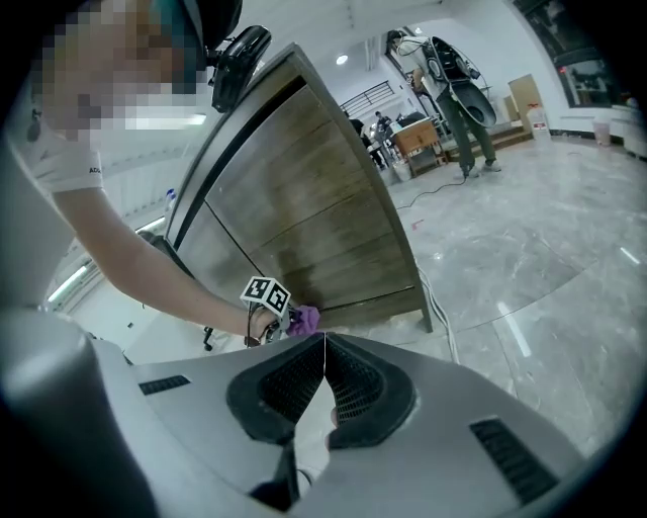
Between the cabinet located at (x=304, y=203) and the cloth located at (x=308, y=319), what's closest to the camera? Tell me briefly.
That's the cabinet.

what is distance of pixel (x=269, y=148) to the camera
In centimetres, please. Roughly is fine. Tell me briefly.
24 centimeters or so.

What's the distance to pixel (x=349, y=172) from the camera position (centimetres)? Roughly is fine. Tell me briefly.
Roughly 24 centimeters from the viewpoint.

Of pixel (x=322, y=172) and pixel (x=194, y=221), which sits deeper in the scene? Tell me briefly.
It would be pixel (x=194, y=221).

What's the camera depth reading for pixel (x=282, y=149) (centimetres)? Roughly is fine. Tell me briefly.
24 centimeters.

Of the two, pixel (x=410, y=192) and pixel (x=309, y=237), which is closest to the camera? Tell me briefly.
Pixel (x=309, y=237) is nearer.

Could you work out the distance between the cabinet located at (x=304, y=203) and the cloth located at (x=308, y=319) (centimetres)? Roughly is fine. Tell me briefly.
Straight line: 33 centimeters.

